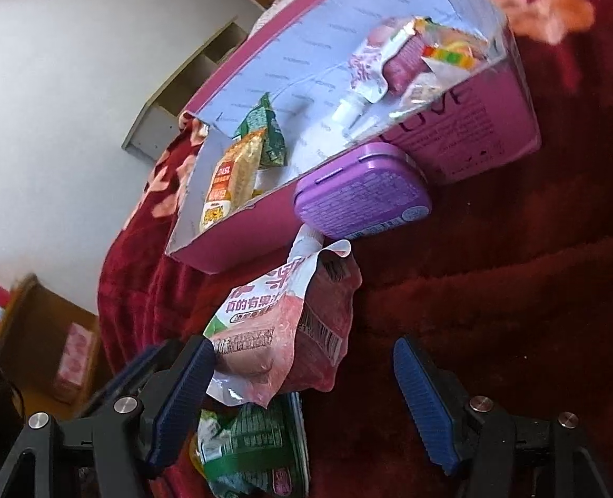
Is it more than 200 mm from the camera to the green packet at (253, 448)? Write 1 for yes and 0 for no. 0
Could you tell me how far apart the spot at (85, 324) and the spot at (471, 471) really are, in mm? About 1421 mm.
By what amount is the spot at (234, 5) deeper than the spot at (59, 323), in mm? About 1460 mm.
What's the z-distance of the spot at (82, 96) from the camera, in mm? About 1339 mm.
Tell me how far into the scene the wooden cabinet at (51, 348) sits, measured from the camera. (Unit: mm) About 882 mm.
What's the camera depth reading for the spot at (92, 300), in mm? About 1227 mm.
how far away is the spot at (85, 324) from the camera in this shot
(Unit: mm) About 1081 mm.
How much farther away does the spot at (317, 306) sit than the spot at (471, 471), in mm? About 69 mm.
